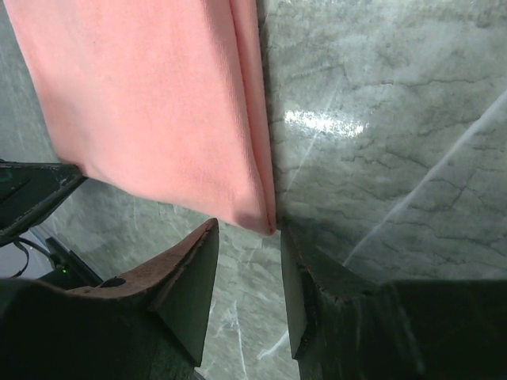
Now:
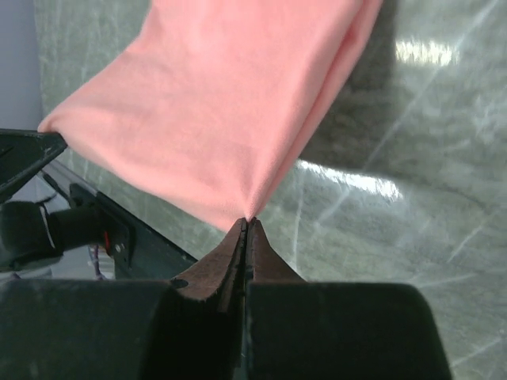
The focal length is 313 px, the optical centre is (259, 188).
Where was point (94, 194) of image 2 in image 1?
[68, 252]
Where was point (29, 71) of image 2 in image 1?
out of view
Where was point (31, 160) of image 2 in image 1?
moved
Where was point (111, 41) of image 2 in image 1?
[30, 112]
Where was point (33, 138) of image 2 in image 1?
moved
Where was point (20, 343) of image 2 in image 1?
on the gripper
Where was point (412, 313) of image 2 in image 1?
on the gripper
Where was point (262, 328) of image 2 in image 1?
on the gripper
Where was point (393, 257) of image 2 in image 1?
out of view
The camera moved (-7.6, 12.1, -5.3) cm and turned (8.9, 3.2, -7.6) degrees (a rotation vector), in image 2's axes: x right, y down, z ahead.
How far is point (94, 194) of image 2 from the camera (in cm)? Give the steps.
Match in image 1: (68, 252)
Lens distortion: small
With the camera's turn undone = (68, 252) rotated by (-8.9, -3.2, 7.6) degrees = (24, 278)
Disparity in y = 278 − 194 = 84 px
Pixels from centre = 278 − 188 = 90 px
Depth = (focal length × move down − pixels from centre × move ahead) ÷ disparity = (313 × 12.1 − 90 × (-5.3)) ÷ 84 = (3787.3 − (-477)) ÷ 84 = 4264.3 ÷ 84 = 50.8 cm
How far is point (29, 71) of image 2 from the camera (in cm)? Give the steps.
Match in image 1: out of view, so can't triangulate
Estimated depth ≈ 59.2 cm
